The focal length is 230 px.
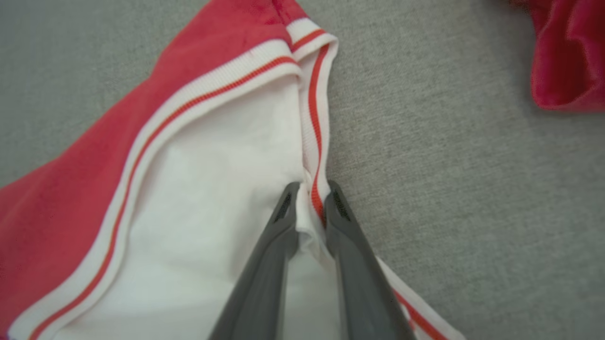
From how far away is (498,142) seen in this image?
0.293ft

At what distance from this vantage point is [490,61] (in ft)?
0.31

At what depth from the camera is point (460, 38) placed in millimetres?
98

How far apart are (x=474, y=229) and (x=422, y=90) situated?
58 mm

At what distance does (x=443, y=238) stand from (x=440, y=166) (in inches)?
1.08

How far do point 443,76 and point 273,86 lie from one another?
2.78 inches

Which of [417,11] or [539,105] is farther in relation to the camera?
[417,11]

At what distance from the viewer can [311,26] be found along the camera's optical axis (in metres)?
0.10

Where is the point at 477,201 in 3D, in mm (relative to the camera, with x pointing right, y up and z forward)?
(67, -13, 87)

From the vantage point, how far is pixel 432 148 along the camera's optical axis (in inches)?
3.64

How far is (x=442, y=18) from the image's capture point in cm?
10.1

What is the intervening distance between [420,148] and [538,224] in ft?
0.17

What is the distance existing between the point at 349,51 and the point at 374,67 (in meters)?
0.01

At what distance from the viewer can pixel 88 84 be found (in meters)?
0.12

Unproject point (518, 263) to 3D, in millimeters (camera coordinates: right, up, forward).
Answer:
(80, -35, 82)

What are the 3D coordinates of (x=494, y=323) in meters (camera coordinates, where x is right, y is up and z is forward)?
(0.070, -0.057, 0.081)

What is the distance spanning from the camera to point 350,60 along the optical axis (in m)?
0.10

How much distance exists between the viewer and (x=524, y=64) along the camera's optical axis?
0.09 m

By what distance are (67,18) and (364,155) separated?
20.5 cm
